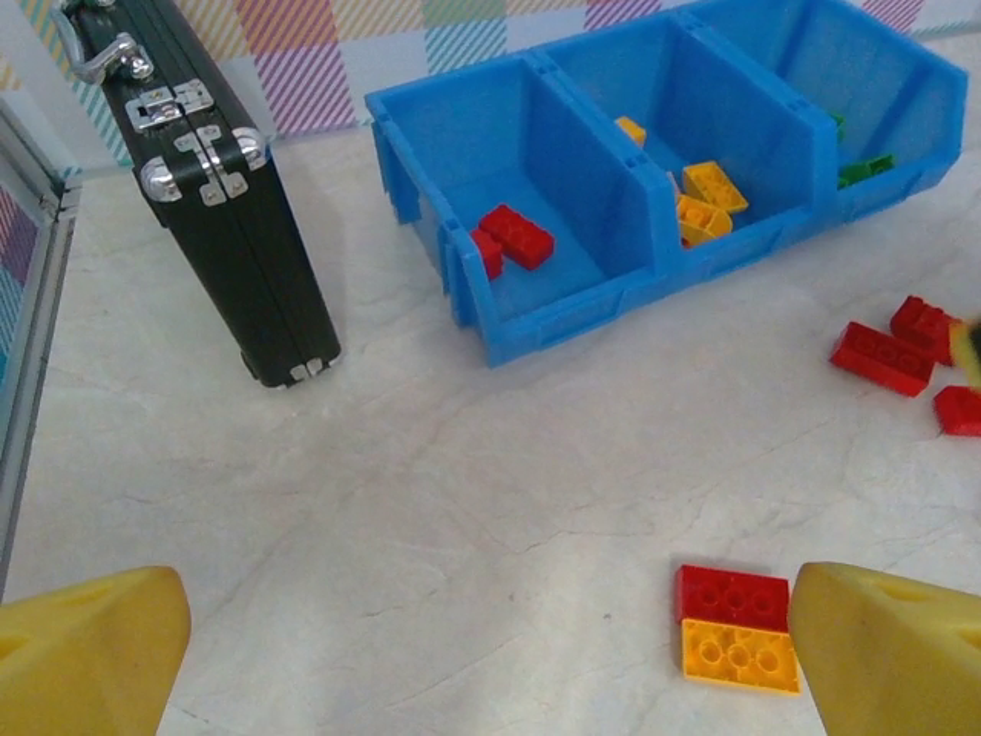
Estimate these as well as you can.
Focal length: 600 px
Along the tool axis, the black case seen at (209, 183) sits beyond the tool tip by 24.3 cm.
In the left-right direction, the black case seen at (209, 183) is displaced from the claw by 13.7 cm to the left.
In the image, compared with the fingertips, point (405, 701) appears lower.
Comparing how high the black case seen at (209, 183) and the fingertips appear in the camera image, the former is higher.
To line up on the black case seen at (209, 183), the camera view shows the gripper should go up.
